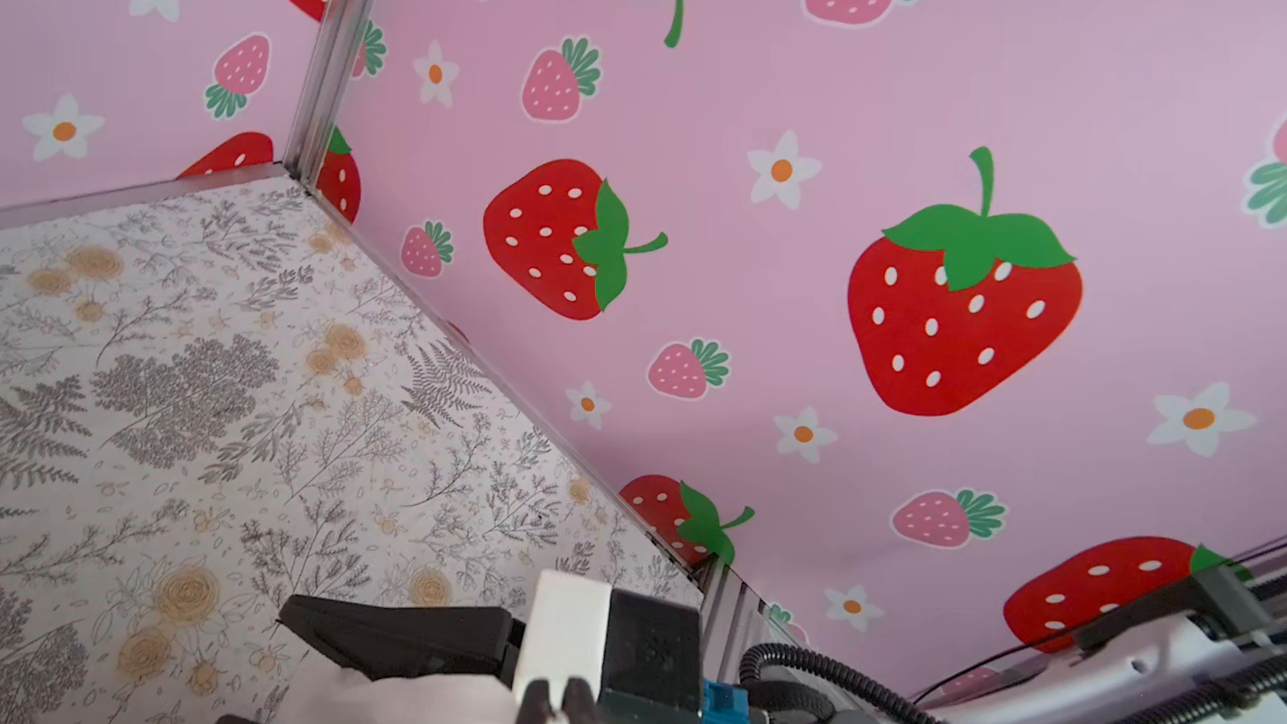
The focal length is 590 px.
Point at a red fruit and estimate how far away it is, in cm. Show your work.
Position in the image: (967, 285)
Opposite edges: (897, 226), (1013, 373)
Span in the image = sqrt((1013 - 897)^2 + (373 - 226)^2) = 187 px
Actual span ≈ 16.0 cm
Depth = focal length * actual span / span in the image = 590 * 16.0 / 187 = 50.5 cm
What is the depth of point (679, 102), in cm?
55.7
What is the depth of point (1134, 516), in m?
0.524
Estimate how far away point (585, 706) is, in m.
0.085
